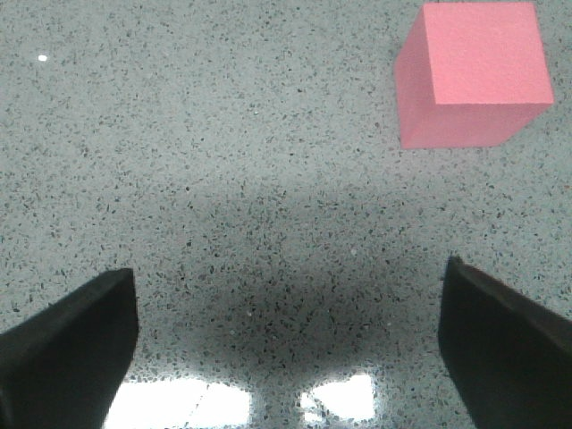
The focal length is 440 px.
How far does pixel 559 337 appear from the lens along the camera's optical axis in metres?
0.068

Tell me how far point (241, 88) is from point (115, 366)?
0.214m

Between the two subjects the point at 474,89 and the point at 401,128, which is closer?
the point at 474,89

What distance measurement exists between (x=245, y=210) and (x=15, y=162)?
13.8 centimetres

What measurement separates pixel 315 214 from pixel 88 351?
185 millimetres

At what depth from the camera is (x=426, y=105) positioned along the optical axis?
0.226 m

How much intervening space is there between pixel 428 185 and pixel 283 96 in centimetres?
10.4

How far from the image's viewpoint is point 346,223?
10.02 inches

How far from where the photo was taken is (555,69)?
11.32 inches

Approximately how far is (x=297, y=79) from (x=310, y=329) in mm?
152

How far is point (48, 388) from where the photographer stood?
2.66 inches

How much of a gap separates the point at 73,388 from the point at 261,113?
0.709ft

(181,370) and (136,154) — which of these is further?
(136,154)

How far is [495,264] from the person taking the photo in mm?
252

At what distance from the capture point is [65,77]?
275 millimetres

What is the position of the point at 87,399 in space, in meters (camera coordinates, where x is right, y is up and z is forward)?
(-0.035, -0.036, 0.078)

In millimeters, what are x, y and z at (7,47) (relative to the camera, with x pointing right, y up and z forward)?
(-177, 93, 280)

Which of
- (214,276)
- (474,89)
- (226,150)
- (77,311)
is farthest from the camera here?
(226,150)

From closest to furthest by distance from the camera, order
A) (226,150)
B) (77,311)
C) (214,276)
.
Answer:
(77,311) → (214,276) → (226,150)

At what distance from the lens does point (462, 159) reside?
10.57 inches

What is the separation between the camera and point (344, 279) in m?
0.246

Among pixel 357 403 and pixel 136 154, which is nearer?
pixel 357 403

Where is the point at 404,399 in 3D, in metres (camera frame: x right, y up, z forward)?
(0.061, -0.107, 0.230)
